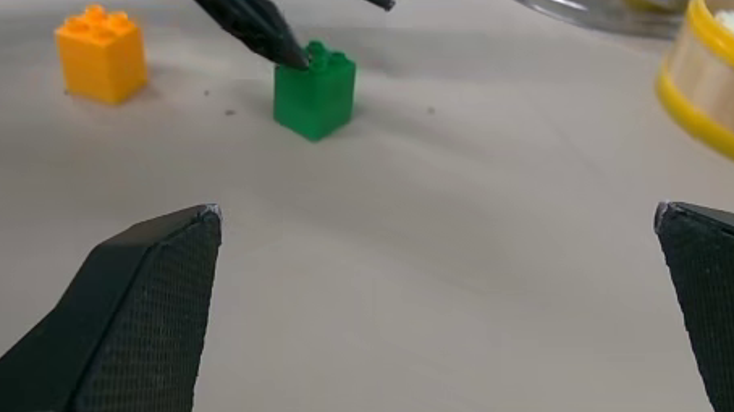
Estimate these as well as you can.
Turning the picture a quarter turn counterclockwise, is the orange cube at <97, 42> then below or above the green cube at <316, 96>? below
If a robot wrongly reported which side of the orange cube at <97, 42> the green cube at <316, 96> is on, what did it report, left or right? left
